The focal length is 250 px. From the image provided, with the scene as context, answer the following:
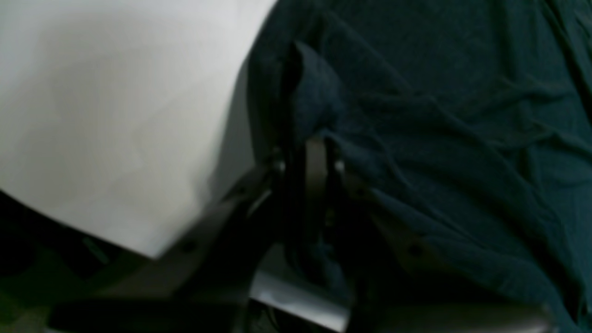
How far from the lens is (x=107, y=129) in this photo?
0.109 metres

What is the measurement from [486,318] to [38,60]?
0.164m

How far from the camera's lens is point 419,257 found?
0.198 ft

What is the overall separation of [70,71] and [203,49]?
55 millimetres

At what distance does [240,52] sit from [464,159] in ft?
0.556

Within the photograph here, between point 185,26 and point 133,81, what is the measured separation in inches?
1.41

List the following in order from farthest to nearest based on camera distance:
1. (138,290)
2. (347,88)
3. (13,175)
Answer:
(347,88), (13,175), (138,290)

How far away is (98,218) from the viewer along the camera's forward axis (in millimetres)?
108

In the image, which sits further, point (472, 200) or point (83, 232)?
point (472, 200)

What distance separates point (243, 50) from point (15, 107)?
97 mm

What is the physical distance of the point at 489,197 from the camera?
18.8 centimetres

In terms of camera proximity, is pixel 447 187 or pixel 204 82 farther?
pixel 447 187

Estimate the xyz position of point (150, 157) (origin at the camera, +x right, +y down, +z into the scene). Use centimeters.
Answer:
(-6.9, -0.5, 11.5)

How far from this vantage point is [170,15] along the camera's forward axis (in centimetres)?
11.7

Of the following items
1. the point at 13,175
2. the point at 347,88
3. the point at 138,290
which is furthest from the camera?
the point at 347,88

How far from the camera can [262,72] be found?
0.125 m

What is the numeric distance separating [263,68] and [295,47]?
0.85 inches

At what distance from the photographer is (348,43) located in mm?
152

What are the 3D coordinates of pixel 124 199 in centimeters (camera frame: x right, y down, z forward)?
(-7.9, 1.3, 11.1)

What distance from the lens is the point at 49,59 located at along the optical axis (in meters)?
0.101

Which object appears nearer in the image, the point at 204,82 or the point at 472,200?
the point at 204,82

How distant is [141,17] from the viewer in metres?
0.113

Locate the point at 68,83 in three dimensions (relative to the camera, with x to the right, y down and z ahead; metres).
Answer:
(-0.097, -0.036, 0.103)
